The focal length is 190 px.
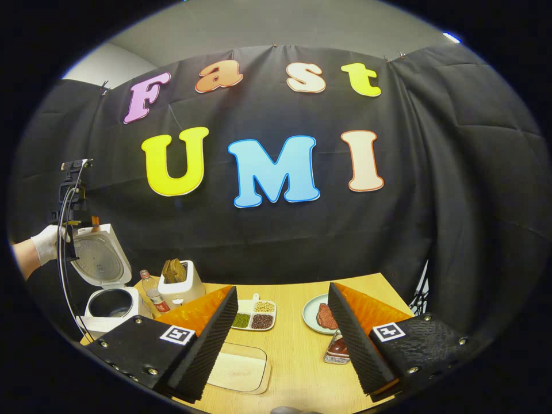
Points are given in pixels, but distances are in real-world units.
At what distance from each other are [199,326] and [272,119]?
2.535 ft

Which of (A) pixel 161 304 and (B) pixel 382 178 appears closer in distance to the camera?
(A) pixel 161 304

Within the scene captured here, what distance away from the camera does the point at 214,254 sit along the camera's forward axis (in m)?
0.745

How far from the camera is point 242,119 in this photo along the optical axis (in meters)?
0.670

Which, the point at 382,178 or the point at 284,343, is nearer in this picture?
the point at 284,343

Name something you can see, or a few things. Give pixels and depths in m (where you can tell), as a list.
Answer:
- toaster (179, 285): 0.457 m
- wooden table (303, 368)
- rice cooker (110, 304)
- small jar (337, 351)
- bottle (152, 292): 0.431 m

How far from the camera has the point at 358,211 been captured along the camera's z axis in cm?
74.0

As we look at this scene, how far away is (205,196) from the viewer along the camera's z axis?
0.708 metres

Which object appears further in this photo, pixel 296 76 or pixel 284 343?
pixel 296 76

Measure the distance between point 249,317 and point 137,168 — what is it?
84.5cm

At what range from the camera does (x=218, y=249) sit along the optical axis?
2.437ft

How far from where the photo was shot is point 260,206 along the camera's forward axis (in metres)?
0.725

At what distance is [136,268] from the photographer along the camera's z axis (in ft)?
2.392

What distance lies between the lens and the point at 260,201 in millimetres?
721

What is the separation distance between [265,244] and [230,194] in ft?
0.885

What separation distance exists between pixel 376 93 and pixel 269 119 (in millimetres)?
619

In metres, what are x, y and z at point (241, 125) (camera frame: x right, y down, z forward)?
(-0.142, -0.376, 0.673)

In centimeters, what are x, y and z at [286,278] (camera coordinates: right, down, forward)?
(4.6, 36.1, 77.3)
